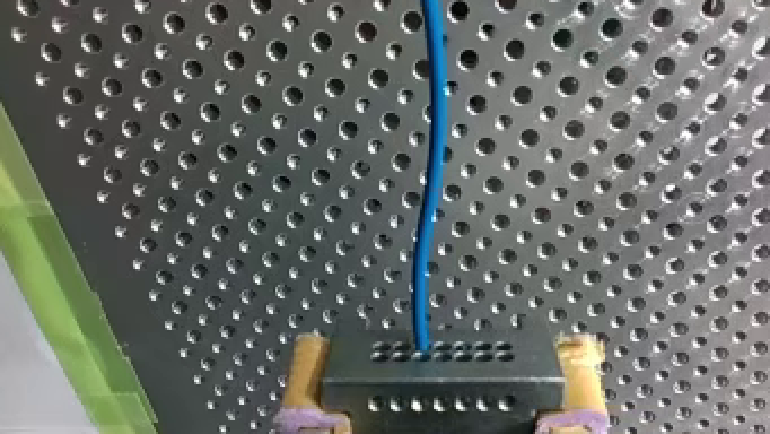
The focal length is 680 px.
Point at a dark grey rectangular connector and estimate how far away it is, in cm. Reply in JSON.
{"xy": [464, 389], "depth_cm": 11.2}
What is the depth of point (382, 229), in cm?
33.8
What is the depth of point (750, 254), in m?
0.33
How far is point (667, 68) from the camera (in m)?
0.29
